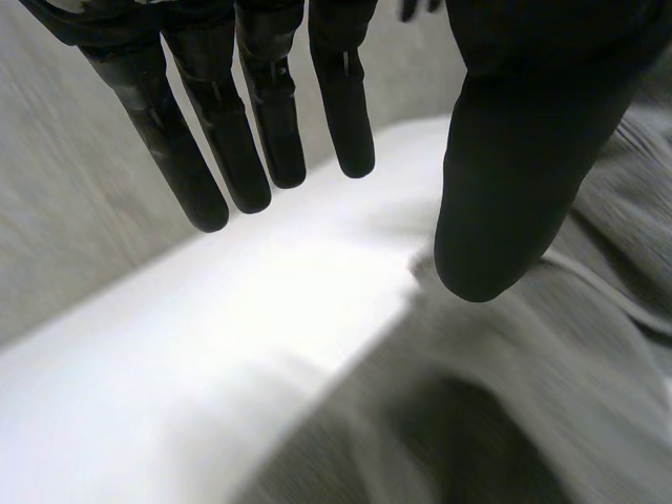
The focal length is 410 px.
Next: depth of the spot at column 321, row 270 minus depth of the spot at column 296, row 335. I need it in inches. Tell me briefly.
Answer: Something like 3.4 in.
Depth of the spot at column 246, row 236 from the viewer, in inches? Tell me briefly.
Answer: 24.3 in.
Where along the depth axis is the spot at column 343, row 316, counting from the camera, in inches? Tell me briefly.
Answer: The camera is 13.6 in from the spot at column 343, row 316.
depth of the spot at column 201, row 294 relative to the spot at column 324, row 276, how much more
I need it in inches. Tell me briefly.
Answer: It's 2.7 in farther away.
What's the as-the-crow-flies distance from the spot at column 246, row 236 to the spot at column 324, row 276, in inches? Tell me briefly.
Answer: Straight line: 9.5 in.
Range to the spot at column 420, row 80, in inches? Tell me briefly.
Answer: Roughly 40.9 in from the viewpoint.
Distance from the spot at column 201, row 294 to the spot at column 343, row 316, in inches? Tell me briefly.
Answer: It's about 8.6 in.
